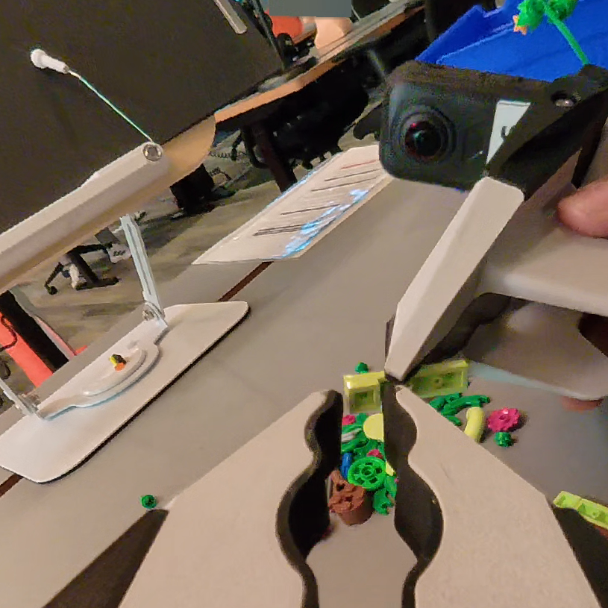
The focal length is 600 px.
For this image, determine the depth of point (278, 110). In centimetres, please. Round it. 277 centimetres from the camera.
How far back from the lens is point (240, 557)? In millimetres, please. The depth is 80 millimetres.
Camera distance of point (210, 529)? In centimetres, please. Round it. Around 9 centimetres.
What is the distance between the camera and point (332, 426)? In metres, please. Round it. 0.12 metres from the camera.
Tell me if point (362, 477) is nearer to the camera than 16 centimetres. No
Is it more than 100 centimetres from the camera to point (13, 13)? No
